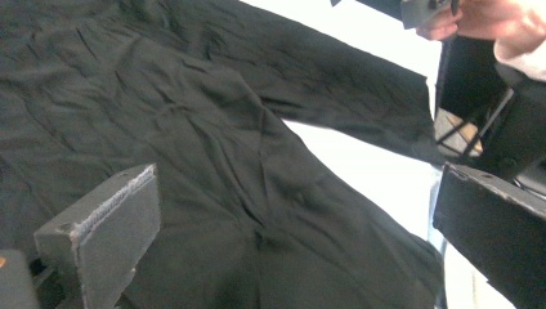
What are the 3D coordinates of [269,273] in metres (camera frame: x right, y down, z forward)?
(-0.001, 0.072, 0.168)

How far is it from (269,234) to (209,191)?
1.98 inches

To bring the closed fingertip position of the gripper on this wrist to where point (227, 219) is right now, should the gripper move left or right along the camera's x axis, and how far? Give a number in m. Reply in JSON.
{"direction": "left", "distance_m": 0.040}

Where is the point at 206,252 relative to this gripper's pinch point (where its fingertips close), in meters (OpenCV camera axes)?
(-0.049, 0.052, 0.053)

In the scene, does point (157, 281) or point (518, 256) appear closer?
point (518, 256)

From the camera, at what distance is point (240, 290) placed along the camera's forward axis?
0.158 meters

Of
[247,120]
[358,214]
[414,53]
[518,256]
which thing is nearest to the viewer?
[518,256]

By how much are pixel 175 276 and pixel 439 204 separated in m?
0.136

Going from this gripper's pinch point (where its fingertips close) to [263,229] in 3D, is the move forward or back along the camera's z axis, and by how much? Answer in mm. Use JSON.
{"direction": "forward", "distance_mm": 71}

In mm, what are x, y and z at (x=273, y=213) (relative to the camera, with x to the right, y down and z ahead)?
(1, 41, 194)

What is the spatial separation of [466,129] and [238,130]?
1.167 m

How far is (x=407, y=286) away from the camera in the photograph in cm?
18.5

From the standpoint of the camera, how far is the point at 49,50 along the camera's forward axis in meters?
0.227

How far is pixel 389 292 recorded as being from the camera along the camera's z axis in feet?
0.587

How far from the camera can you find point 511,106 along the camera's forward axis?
416 mm

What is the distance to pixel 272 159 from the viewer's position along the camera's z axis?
0.729 ft

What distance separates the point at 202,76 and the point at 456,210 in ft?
0.763

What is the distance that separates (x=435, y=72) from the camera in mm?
414

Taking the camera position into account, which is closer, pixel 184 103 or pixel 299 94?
pixel 184 103

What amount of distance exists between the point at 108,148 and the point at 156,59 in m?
0.109

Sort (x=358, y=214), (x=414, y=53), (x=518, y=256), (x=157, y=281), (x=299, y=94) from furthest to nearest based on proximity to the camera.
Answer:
(x=414, y=53) > (x=299, y=94) > (x=358, y=214) > (x=157, y=281) > (x=518, y=256)

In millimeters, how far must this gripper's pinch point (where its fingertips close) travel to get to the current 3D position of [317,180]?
114

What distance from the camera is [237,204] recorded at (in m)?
0.190

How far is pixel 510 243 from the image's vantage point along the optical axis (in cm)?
6.6

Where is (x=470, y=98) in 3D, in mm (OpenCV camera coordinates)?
(749, -209, 1040)

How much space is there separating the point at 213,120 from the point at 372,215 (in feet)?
0.486

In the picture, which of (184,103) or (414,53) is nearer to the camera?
(184,103)
